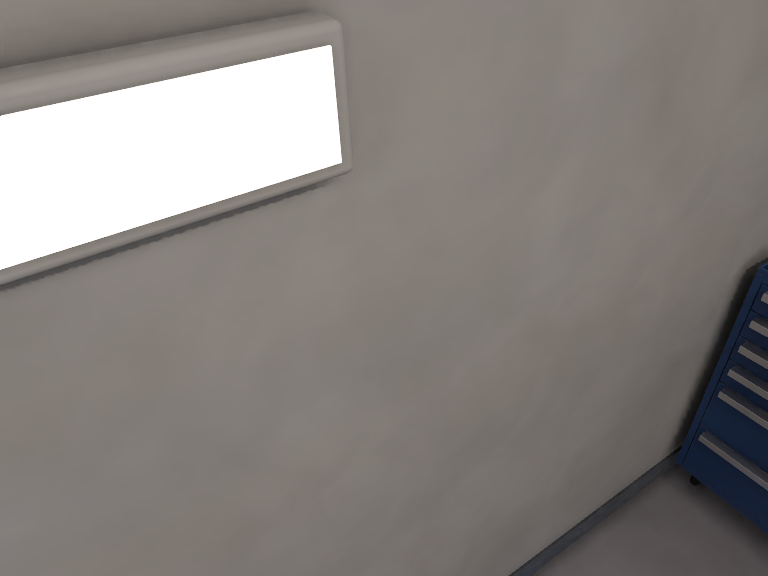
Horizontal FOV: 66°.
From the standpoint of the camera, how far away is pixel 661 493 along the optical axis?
6.945 ft

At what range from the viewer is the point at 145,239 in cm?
61.5

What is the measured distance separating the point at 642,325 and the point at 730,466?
810mm

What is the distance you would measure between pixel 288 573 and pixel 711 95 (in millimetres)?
1186

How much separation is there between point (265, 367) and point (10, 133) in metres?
0.44

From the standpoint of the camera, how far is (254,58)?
52.4 centimetres

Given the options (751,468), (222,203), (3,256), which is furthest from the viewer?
(751,468)

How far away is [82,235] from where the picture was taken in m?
0.51

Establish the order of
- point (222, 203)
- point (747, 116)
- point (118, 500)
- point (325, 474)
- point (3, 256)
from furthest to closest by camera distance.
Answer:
point (747, 116)
point (325, 474)
point (118, 500)
point (222, 203)
point (3, 256)

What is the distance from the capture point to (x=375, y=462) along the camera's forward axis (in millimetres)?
1073

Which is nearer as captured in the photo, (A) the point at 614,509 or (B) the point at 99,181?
(B) the point at 99,181

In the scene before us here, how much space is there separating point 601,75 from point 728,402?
1296 millimetres

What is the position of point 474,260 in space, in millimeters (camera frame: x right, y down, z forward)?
(145, -44, 940)

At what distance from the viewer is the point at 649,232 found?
1.22 metres

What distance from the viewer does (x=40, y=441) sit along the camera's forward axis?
2.182 ft

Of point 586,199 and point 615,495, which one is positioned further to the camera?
point 615,495

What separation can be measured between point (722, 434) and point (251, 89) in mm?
1894

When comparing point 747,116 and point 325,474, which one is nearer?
point 325,474

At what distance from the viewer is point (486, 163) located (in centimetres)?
84.4

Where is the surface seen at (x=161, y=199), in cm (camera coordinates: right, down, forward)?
(-20.3, -8.1, 53.6)

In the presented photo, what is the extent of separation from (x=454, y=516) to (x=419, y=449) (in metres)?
0.34

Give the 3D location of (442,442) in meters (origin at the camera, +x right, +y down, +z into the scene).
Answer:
(0.117, 0.309, 1.173)

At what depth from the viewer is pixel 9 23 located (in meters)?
0.46
